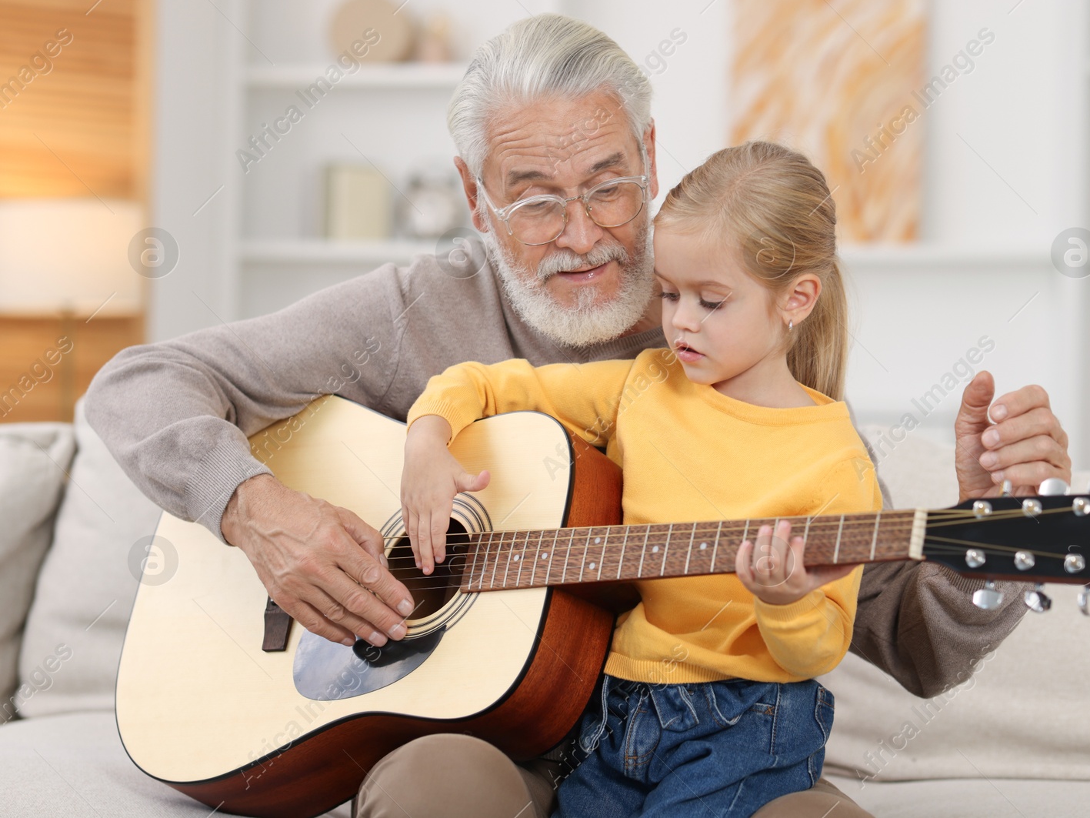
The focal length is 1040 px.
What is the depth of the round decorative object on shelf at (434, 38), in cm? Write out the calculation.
Opposite edges: (434, 14), (434, 63)
Physical span: about 17.1 cm
Span in the image = 63 - 14 = 49 px
Depth = focal length * physical span / span in the image = 1040 * 17.1 / 49 = 362.9 cm
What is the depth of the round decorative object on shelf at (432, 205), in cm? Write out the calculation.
Opposite edges: (398, 207), (464, 207)
Physical span: about 22.6 cm
Span in the image = 464 - 398 = 66 px
Depth = focal length * physical span / span in the image = 1040 * 22.6 / 66 = 356.1 cm
